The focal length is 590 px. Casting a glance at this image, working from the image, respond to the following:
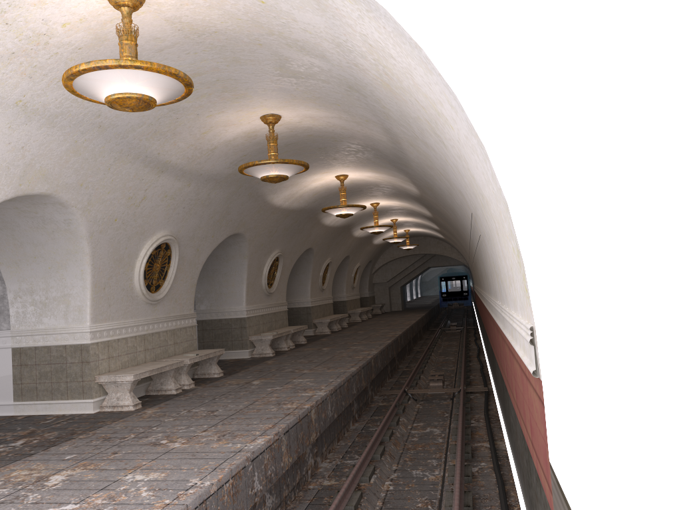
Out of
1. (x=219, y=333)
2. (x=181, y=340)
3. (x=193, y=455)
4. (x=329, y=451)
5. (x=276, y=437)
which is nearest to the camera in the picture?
(x=193, y=455)

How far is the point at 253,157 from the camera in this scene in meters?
10.1

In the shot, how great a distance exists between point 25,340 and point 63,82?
530 cm

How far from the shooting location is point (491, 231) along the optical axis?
4843 millimetres

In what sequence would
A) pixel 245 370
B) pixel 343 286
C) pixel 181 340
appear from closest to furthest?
pixel 181 340
pixel 245 370
pixel 343 286

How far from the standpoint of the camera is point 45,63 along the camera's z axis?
5441mm

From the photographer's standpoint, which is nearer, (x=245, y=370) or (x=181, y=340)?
(x=181, y=340)

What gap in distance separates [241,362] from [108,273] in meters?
5.21

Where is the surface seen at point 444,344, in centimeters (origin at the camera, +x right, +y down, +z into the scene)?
(435, 376, 2463)

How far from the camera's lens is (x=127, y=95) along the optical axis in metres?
4.60

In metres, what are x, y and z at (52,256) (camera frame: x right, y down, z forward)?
(-4.04, 0.02, 8.26)

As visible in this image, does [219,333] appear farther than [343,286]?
No

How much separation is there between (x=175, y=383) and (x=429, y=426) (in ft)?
15.2

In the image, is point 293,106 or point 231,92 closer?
point 231,92

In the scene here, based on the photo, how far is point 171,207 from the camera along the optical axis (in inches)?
378

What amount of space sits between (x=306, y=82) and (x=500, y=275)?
10.5 ft

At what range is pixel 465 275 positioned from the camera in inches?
1610

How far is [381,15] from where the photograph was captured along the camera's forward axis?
3351 mm

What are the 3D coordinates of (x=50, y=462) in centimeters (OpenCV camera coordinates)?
(-284, 203, 576)

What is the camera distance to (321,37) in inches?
194

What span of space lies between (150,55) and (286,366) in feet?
24.2

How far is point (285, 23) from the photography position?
498 cm

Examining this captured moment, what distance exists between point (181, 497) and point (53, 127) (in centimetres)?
414
